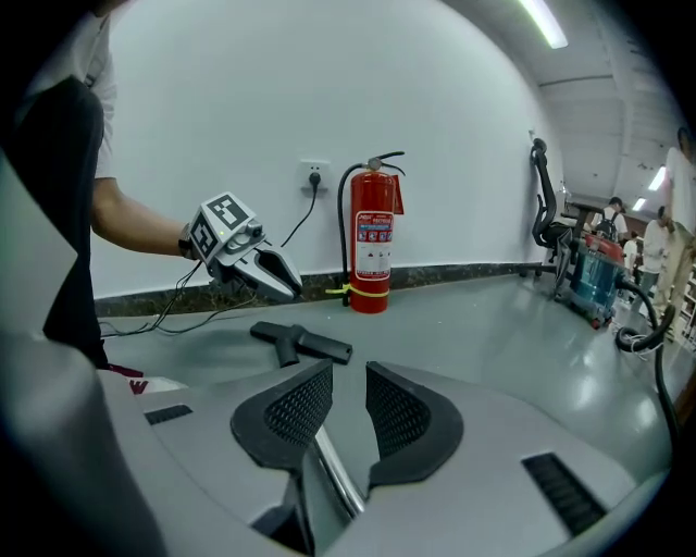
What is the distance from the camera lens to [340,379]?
290 millimetres

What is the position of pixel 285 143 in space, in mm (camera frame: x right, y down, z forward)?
(-192, -407, 388)

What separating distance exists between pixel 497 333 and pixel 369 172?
2.034 feet

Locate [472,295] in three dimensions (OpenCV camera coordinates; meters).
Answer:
(0.570, 0.074, 0.658)

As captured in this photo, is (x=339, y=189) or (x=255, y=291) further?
(x=339, y=189)

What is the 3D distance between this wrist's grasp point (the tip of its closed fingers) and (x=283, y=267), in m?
0.220

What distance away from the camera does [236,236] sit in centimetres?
22.3

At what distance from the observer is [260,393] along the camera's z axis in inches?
2.43

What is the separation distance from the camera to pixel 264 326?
1.251 ft

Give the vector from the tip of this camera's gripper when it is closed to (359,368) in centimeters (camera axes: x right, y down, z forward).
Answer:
(2.7, 13.2, 21.1)

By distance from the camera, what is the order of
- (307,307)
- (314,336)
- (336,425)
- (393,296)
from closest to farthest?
(336,425), (314,336), (307,307), (393,296)

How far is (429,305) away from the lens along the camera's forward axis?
0.574 metres

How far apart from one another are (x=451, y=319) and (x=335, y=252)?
452mm

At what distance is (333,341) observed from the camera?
0.354 meters

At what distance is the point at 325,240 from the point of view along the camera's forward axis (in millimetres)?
529

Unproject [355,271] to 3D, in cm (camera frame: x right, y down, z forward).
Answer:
(1.6, -2.4, 49.8)

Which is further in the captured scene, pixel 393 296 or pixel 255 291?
pixel 393 296

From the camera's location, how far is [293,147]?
400mm

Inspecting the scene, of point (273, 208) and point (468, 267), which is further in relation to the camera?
point (468, 267)

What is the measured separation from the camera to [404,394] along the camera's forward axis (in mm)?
67

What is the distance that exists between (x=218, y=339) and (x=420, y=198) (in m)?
0.818

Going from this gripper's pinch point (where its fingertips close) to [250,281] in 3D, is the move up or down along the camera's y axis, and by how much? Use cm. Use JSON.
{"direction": "up", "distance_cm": 5.0}

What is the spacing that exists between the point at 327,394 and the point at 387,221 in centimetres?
42.0

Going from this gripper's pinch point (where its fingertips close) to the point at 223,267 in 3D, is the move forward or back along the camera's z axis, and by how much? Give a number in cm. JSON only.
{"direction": "forward", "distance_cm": 10.2}

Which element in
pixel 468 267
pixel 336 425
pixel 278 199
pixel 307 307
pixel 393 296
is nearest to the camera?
pixel 336 425

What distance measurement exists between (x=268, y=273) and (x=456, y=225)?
0.812 meters

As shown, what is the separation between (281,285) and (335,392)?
0.691 ft
